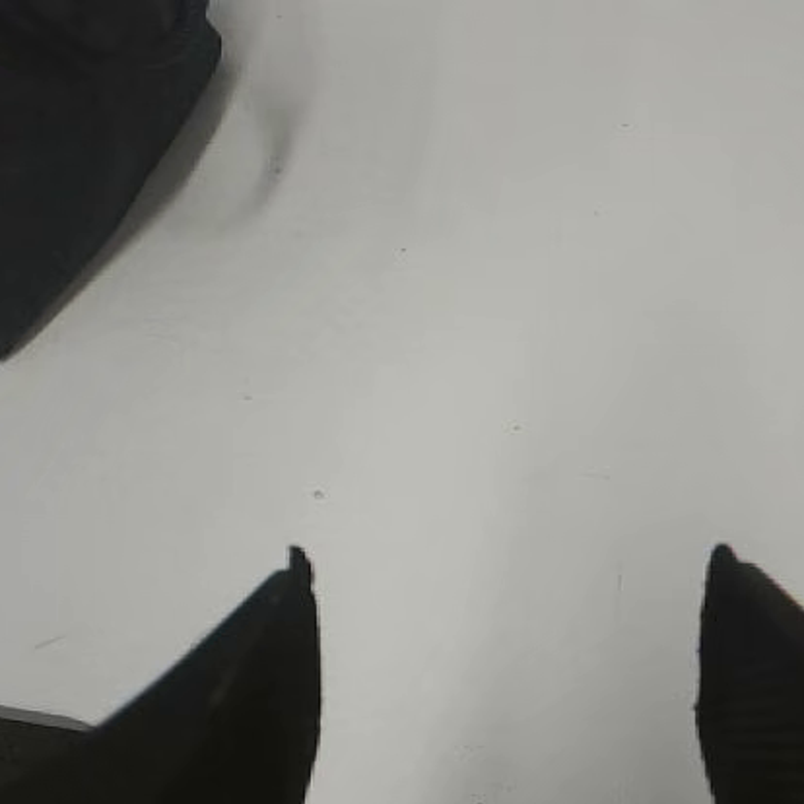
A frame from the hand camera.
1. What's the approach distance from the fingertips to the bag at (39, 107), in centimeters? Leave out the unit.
30.9
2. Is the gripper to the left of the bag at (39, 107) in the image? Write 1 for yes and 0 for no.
0
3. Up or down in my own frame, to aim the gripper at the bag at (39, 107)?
up
